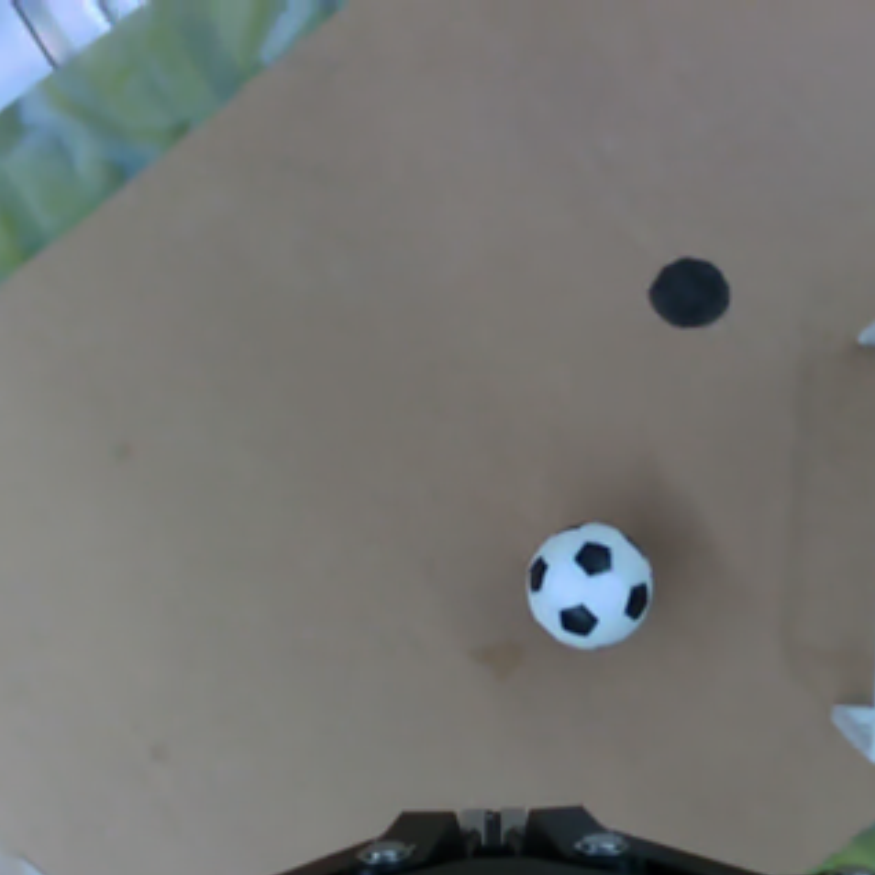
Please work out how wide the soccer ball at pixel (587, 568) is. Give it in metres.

Roughly 0.033 meters.

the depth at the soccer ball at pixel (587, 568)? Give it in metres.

Around 0.339 meters.

